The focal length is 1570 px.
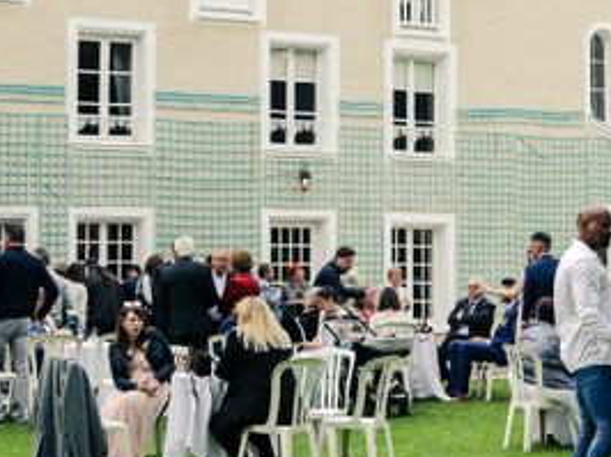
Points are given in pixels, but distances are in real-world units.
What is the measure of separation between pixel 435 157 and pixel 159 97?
5024 mm

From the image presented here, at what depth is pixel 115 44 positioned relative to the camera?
77.1ft

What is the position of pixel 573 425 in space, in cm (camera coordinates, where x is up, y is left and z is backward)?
(-172, -233, -1376)

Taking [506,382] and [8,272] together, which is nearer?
[8,272]

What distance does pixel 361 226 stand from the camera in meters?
25.1

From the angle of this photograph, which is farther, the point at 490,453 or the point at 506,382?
the point at 506,382

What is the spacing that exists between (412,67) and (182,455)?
14.2 metres

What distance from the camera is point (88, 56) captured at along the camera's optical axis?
23283 mm

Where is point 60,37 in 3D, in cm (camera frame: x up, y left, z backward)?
(276, 354, -2273)

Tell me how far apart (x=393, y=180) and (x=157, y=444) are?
11.9 meters

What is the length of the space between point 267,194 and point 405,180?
2532mm

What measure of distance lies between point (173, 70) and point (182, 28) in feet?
2.15

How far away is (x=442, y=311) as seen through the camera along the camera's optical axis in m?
26.1

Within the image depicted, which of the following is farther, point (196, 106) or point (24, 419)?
point (196, 106)

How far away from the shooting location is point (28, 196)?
73.5 ft

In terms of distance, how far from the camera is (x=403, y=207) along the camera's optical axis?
25.5m

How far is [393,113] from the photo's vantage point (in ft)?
83.9

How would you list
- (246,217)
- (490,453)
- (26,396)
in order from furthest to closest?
(246,217), (26,396), (490,453)

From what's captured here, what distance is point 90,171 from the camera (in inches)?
903

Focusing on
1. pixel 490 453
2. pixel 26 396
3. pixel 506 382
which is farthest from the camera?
pixel 506 382

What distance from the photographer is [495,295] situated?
26.0 meters

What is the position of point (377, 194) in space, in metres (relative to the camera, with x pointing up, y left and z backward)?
(0.56, -1.16, -25.25)

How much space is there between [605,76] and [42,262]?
14630 mm
